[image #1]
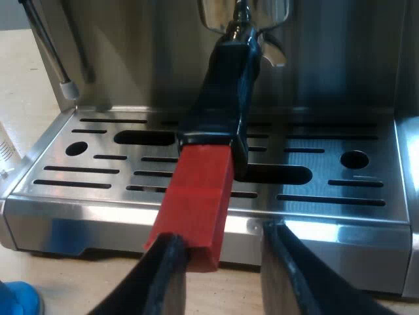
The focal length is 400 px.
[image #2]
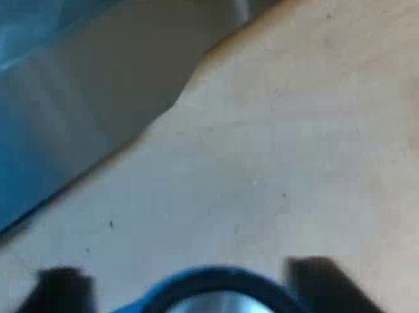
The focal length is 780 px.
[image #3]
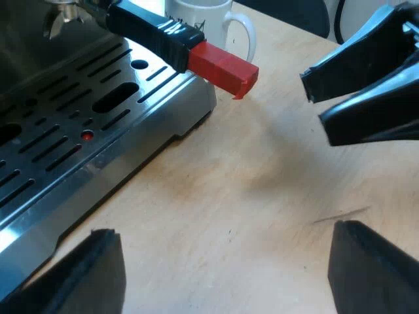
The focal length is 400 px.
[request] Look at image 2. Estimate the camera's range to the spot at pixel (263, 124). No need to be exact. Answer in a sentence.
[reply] Looking through the camera, the spot at pixel (263, 124) is about 0.18 m away.
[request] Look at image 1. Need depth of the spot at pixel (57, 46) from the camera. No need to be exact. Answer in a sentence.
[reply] Along the camera's viewing axis, the spot at pixel (57, 46) is 0.34 m out.
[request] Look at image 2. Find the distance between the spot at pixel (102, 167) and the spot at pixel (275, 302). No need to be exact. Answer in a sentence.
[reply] The distance separating the spot at pixel (102, 167) and the spot at pixel (275, 302) is roughly 0.09 m.
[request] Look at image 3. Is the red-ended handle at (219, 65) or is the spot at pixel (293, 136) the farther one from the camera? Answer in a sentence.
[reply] Of the pair the red-ended handle at (219, 65) and the spot at pixel (293, 136), the one farther out is the spot at pixel (293, 136).
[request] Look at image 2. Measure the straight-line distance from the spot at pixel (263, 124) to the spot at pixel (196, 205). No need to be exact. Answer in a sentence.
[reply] In the real scene, the spot at pixel (263, 124) and the spot at pixel (196, 205) are separated by 0.03 m, point to point.
